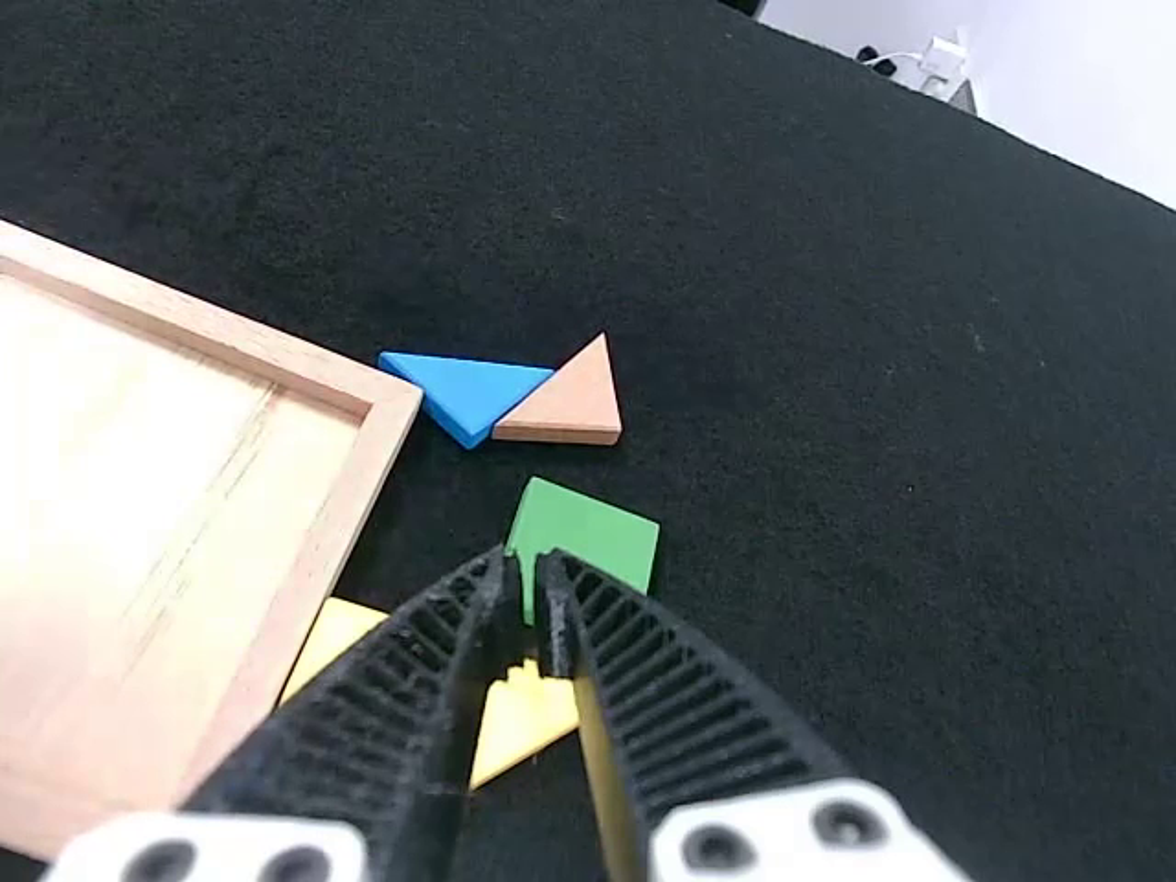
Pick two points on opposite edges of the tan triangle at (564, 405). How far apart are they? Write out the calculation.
True span ≈ 2.2 cm
Edge pixels: (545, 383), (599, 445)
Span in the image = √((599 - 545)² + (445 - 383)²) = 82 px
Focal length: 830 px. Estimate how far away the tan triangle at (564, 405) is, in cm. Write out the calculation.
Distance from the camera = focal length × true span / span in the image = 830 × 2.2 / 82 = 22.3 cm
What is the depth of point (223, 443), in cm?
19.1
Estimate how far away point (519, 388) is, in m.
0.213
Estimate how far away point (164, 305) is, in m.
0.200
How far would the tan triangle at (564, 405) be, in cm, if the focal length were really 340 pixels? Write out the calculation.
Distance from the camera = focal length × true span / span in the image = 340 × 2.2 / 82 = 9.1 cm
